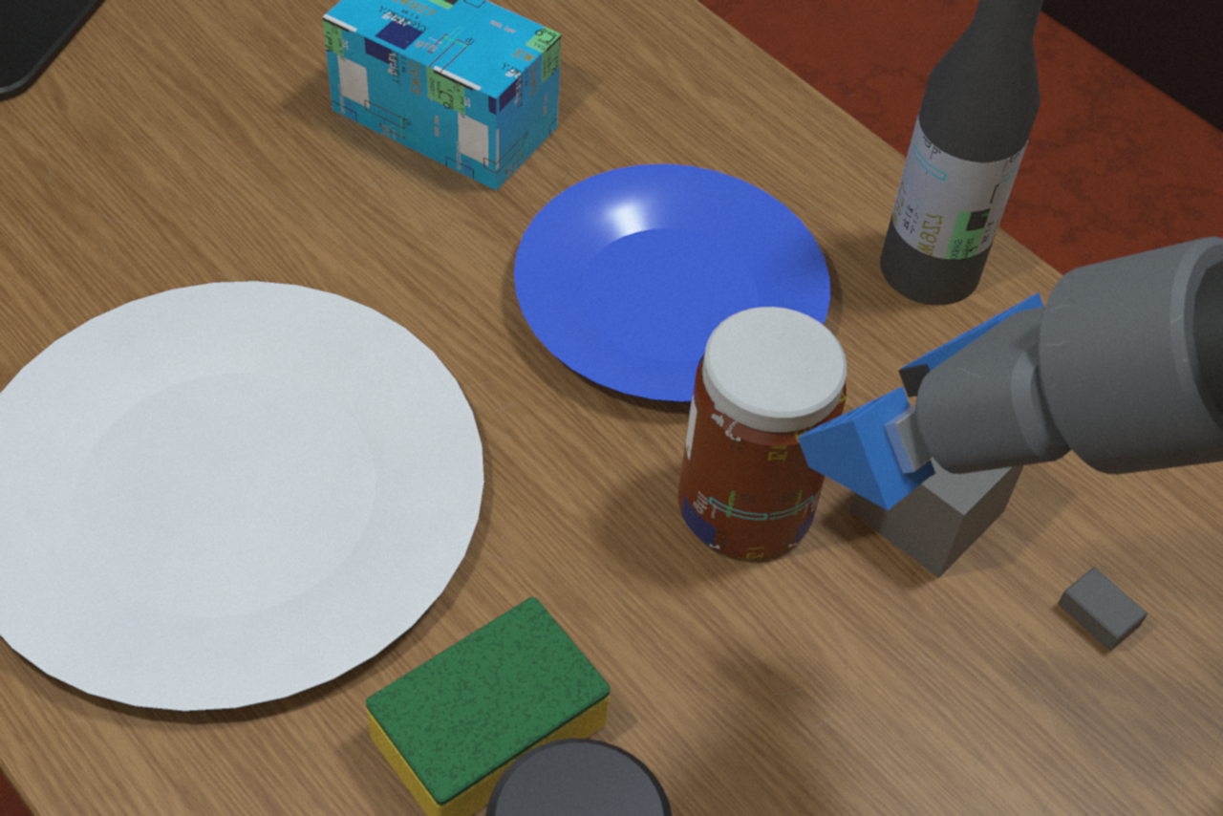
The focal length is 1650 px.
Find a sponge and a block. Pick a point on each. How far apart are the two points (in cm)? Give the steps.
Sponge: at (485, 708), depth ≈ 75.1 cm
Block: at (1102, 609), depth ≈ 82.6 cm
Gap in the image plane ≈ 30.5 cm
Depth gap = 82.6 − 75.1 = 7.5 cm
Straight-line distance = √(gap in the image plane² + depth gap²) = √(30.5² + 7.5²) = 31.4 cm
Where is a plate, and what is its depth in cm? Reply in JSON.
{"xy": [659, 271], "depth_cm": 96.3}
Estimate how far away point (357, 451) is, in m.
0.87
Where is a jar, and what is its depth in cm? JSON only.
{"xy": [758, 430], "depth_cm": 76.6}
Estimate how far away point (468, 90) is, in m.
0.95
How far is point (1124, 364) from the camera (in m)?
0.53
